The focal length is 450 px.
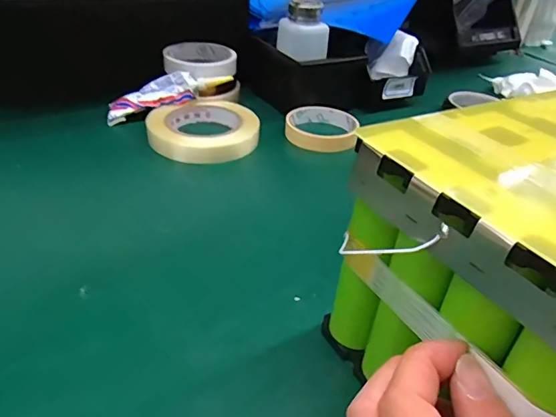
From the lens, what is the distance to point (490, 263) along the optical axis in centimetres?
16.4

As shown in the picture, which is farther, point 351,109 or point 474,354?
point 351,109

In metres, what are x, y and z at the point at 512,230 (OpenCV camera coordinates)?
(0.083, 0.008, 0.159)

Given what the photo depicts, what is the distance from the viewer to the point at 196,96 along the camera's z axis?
527mm

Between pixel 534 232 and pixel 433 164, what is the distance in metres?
0.053

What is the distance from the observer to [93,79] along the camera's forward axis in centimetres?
56.4

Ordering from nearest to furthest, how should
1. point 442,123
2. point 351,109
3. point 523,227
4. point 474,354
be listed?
1. point 523,227
2. point 474,354
3. point 442,123
4. point 351,109

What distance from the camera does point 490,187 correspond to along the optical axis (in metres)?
0.182

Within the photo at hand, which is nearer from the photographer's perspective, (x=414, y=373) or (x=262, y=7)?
(x=414, y=373)

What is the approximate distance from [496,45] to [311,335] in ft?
2.261

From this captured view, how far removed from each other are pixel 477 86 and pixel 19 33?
666mm

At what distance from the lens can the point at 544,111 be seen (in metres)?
0.258

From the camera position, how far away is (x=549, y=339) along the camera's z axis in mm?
149

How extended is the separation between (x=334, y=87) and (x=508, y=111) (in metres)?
0.349

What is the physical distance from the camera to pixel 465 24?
33.11 inches

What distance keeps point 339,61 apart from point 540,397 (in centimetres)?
46.2

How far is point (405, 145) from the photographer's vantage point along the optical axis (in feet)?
0.688

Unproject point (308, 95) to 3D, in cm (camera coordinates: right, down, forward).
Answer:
(3.9, -14.6, 58.4)

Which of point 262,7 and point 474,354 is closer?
point 474,354

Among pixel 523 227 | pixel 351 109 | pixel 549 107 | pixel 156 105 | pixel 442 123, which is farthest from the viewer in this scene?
pixel 351 109

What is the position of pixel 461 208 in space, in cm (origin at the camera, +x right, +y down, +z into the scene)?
(7.0, 0.0, 17.3)

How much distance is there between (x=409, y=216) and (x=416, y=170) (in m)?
0.020

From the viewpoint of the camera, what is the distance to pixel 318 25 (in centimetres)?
52.7
